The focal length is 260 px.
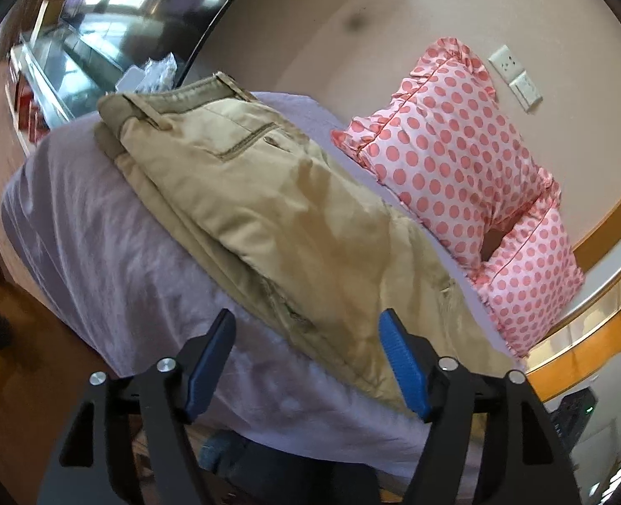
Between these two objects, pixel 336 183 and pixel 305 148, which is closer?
pixel 336 183

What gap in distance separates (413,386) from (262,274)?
0.075 meters

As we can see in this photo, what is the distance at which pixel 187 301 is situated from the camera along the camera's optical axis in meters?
0.114

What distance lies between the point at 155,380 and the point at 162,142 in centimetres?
12.4

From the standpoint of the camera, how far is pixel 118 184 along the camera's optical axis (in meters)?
0.112

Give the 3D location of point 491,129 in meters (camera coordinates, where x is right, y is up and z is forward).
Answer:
(0.421, 0.285, 0.433)

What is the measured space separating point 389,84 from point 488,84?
0.900ft

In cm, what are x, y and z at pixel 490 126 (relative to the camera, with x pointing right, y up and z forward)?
(41.6, 29.1, 43.1)

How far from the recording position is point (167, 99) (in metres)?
0.155

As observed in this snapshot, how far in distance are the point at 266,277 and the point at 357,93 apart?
0.624 m

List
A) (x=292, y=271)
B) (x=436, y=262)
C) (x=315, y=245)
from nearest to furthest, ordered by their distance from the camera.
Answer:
(x=292, y=271) < (x=315, y=245) < (x=436, y=262)

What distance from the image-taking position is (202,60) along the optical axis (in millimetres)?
579

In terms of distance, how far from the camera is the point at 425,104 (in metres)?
0.438

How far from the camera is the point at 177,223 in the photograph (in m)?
0.117

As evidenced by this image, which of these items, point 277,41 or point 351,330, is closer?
point 351,330

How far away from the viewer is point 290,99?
0.416 meters

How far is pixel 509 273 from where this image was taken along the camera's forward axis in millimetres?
541

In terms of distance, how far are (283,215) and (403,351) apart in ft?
0.298

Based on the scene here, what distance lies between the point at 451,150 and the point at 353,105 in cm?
27.7

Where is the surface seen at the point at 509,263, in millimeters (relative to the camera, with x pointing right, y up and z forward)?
(551, -30, 553)

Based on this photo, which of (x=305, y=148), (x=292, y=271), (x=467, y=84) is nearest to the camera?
(x=292, y=271)

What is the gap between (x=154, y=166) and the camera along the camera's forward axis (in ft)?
0.368
